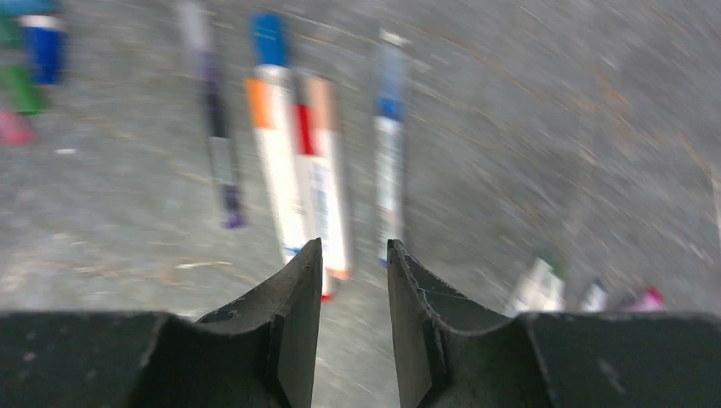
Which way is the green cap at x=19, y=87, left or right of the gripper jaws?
left
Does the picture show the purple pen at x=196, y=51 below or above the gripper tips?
Above
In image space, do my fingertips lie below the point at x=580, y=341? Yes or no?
No
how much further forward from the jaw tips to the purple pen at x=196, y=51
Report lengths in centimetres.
13.9
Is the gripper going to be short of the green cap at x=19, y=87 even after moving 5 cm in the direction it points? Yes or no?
Yes
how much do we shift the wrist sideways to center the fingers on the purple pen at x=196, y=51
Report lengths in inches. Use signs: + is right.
-4.0
